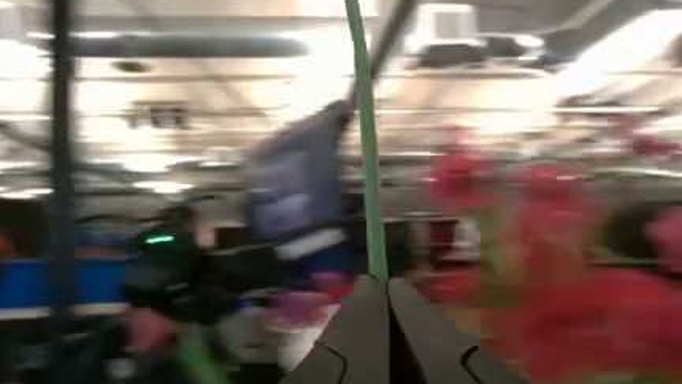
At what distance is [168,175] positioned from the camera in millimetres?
4393

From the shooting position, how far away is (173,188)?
438.5cm

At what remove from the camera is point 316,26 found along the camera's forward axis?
136.76 inches

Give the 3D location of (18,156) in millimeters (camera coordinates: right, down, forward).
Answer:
(-2561, -282, 4012)

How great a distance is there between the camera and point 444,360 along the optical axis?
2.68 inches

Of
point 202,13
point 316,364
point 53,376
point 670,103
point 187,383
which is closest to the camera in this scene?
point 316,364

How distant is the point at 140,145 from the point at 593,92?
3788 millimetres

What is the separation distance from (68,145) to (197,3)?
292.4cm

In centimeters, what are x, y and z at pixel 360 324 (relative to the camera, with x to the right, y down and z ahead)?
(0.3, 2.1, 8.0)

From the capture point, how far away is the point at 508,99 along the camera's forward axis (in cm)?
456.6

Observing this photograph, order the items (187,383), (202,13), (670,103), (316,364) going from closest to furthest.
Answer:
(316,364)
(187,383)
(202,13)
(670,103)

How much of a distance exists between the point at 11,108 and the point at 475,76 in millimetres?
3717

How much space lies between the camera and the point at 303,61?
375.7 centimetres

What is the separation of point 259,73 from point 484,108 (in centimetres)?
199.3

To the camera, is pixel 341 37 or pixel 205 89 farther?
pixel 205 89

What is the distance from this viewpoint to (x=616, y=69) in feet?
13.16

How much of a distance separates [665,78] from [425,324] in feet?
15.64

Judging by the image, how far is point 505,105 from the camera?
14.963ft

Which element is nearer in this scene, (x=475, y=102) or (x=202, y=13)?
(x=202, y=13)

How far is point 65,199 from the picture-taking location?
2.204ft

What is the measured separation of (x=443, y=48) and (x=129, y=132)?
2651 millimetres

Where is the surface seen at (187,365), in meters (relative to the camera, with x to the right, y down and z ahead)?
(-0.155, 0.176, 0.507)

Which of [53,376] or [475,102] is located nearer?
[53,376]
